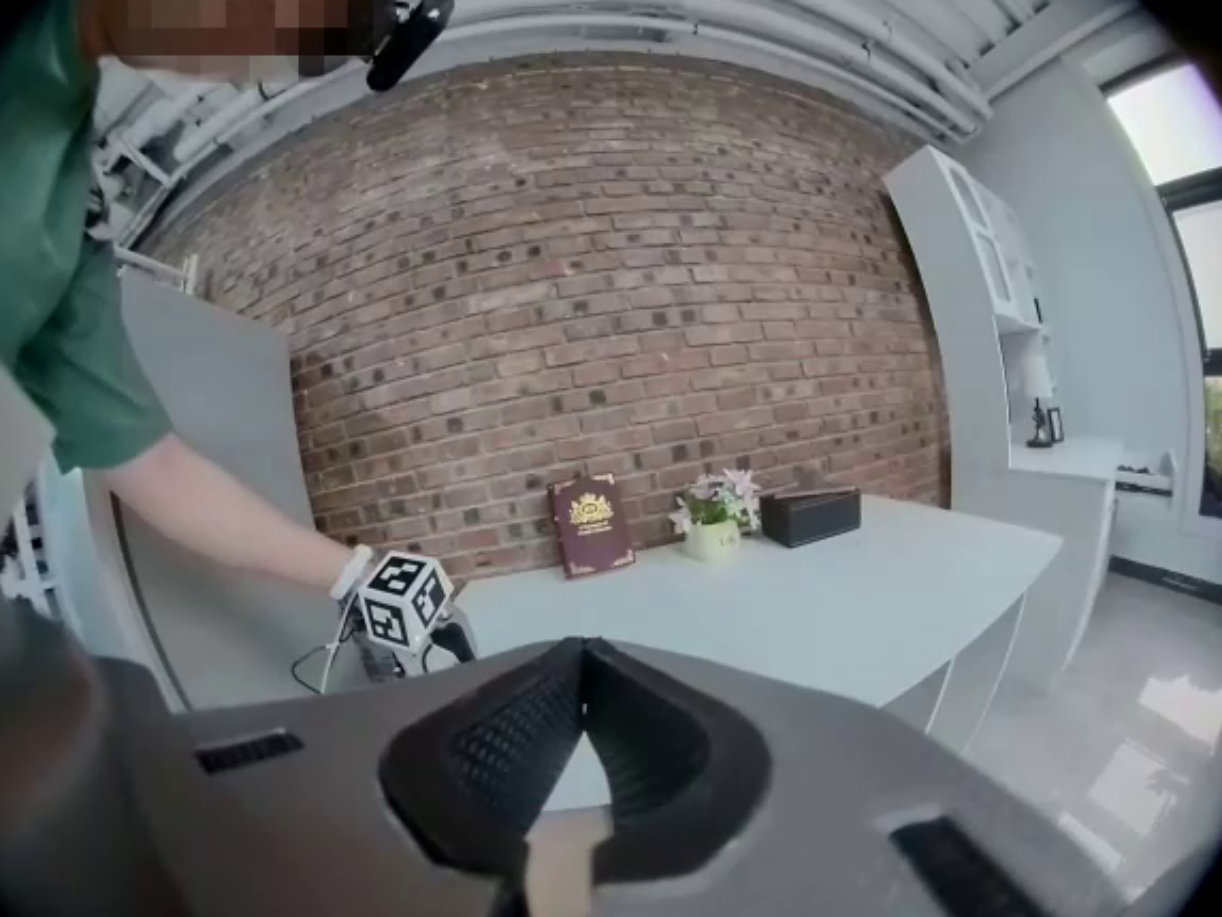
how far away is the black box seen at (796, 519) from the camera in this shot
60.4 cm
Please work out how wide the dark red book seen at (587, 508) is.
15.5 cm
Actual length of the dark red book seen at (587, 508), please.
22.0 cm
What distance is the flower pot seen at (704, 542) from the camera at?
66.3 cm
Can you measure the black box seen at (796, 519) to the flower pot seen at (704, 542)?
20.3 cm
